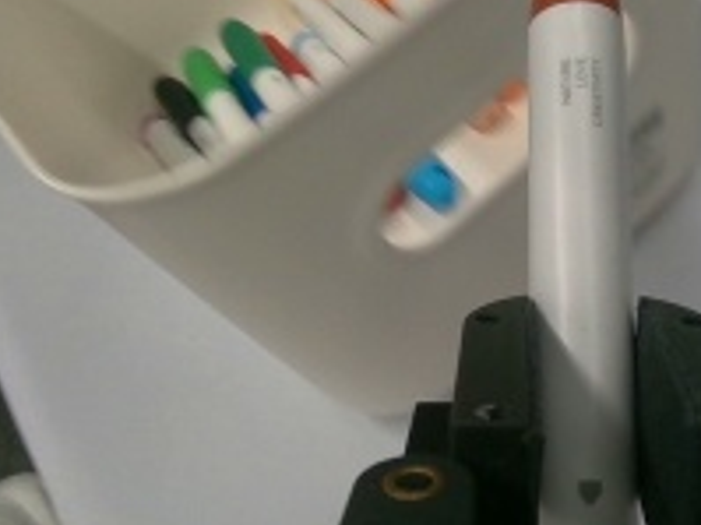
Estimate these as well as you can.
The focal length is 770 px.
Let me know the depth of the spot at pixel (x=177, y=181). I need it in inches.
5.8 in.

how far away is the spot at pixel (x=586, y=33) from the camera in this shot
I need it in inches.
4.4 in.

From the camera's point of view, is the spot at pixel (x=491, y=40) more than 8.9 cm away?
Yes.

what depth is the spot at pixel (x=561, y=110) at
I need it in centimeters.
10.6 cm.

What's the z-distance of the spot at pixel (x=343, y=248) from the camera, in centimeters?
17.8 cm.

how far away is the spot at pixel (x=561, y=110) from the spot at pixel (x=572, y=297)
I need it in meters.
0.029 m.

